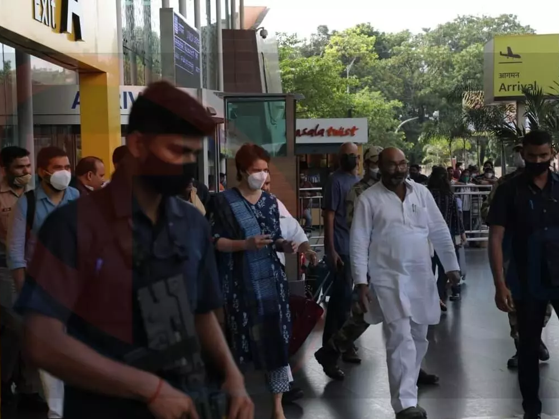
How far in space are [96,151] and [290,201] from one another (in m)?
3.16

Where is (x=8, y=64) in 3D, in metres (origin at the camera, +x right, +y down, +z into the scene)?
(-3.51, -1.87, 11.59)

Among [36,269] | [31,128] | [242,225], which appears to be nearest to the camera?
[36,269]

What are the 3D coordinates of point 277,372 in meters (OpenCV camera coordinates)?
(-0.01, 1.05, 5.80)

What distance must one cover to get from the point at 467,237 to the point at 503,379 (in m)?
11.9

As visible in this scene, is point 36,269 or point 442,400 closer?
point 36,269

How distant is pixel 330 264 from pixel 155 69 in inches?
556

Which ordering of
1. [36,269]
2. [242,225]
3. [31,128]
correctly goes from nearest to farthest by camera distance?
1. [36,269]
2. [242,225]
3. [31,128]

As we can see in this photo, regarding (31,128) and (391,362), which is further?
(31,128)

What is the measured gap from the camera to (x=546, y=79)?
3265 centimetres

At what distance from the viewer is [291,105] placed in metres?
11.9

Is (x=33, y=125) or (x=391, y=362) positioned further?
(x=33, y=125)

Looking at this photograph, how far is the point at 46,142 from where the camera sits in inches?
556

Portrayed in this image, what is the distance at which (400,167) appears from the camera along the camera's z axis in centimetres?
619

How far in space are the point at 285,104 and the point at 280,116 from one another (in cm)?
18

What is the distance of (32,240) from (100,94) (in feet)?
12.2

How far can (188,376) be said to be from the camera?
2443mm

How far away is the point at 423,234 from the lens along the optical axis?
20.4ft

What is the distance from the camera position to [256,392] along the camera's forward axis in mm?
6913

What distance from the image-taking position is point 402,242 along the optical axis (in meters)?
6.13

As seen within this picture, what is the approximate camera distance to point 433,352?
8.40 metres

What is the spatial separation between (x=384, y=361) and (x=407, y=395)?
2113mm

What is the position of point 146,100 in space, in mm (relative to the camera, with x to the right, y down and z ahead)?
(-351, -288, 2368)
